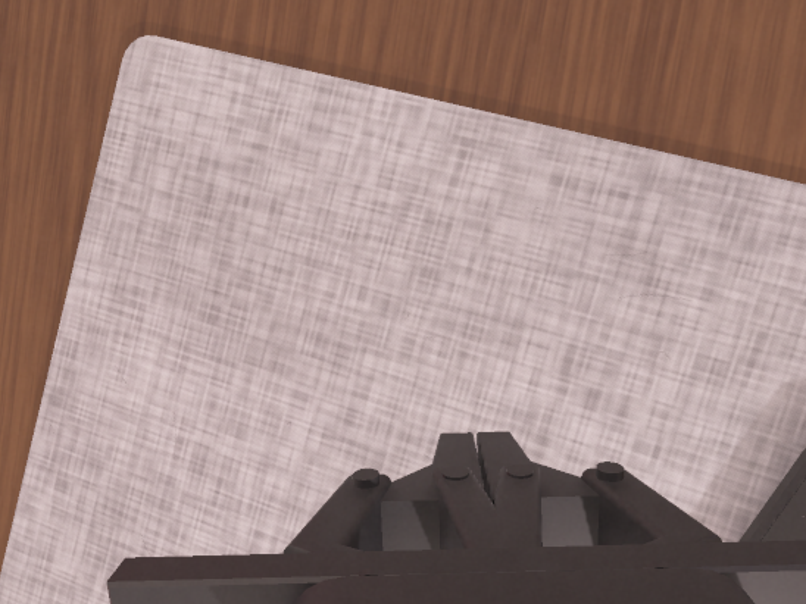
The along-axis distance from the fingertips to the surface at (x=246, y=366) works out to 8.6 centimeters.
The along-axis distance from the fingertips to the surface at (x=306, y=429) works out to 7.7 centimeters.
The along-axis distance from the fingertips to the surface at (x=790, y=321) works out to 5.5 centimeters.
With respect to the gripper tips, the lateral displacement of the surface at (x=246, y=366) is 7.1 centimeters to the left.
